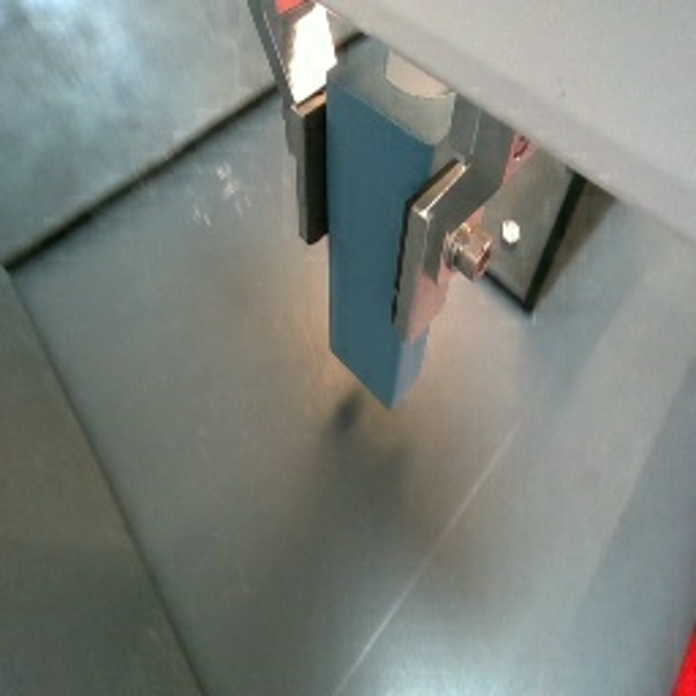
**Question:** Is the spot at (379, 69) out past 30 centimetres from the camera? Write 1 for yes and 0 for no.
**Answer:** 0

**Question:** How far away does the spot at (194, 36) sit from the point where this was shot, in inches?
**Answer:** 11.5 inches

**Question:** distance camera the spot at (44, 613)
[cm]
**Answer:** 13.9 centimetres

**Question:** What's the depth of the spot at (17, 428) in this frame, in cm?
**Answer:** 17.9 centimetres

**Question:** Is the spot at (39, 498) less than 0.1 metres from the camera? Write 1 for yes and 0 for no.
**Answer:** 0

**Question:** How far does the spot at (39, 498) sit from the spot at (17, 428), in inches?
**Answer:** 1.2 inches

